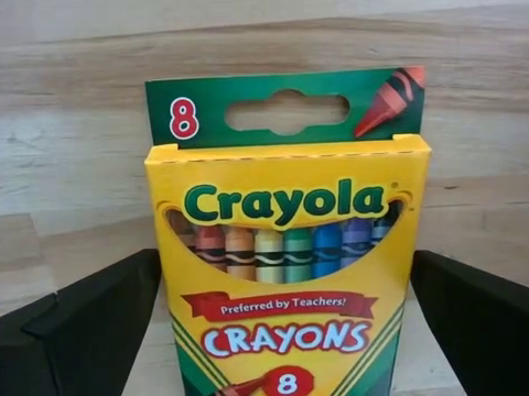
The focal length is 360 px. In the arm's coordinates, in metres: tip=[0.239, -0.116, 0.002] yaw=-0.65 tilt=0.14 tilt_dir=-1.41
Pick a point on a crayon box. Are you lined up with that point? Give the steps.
Crayon box: pixel (290, 248)
Going straight down, the gripper lands at: (286, 262)
Offset right in the picture ~ -0.002 m
Offset up in the picture ~ 0.014 m
Picture right, in the arm's axes = (cos(yaw), sin(yaw)) = (cos(-0.65), sin(-0.65)) = (0.796, -0.605)
Picture up, in the arm's axes = (-sin(yaw), cos(yaw)) = (0.605, 0.796)
Move = offset right * picture right + offset up * picture up = -0.002 * (0.796, -0.605) + 0.014 * (0.605, 0.796) = (0.007, 0.012) m
Goal = tip + move = (0.239, -0.116) + (0.007, 0.012) = (0.246, -0.104) m
Length of the move = sqrt(0.007**2 + 0.012**2) = 0.014 m
Lined up (within 0.02 m)? 0.014 < 0.02, so yes
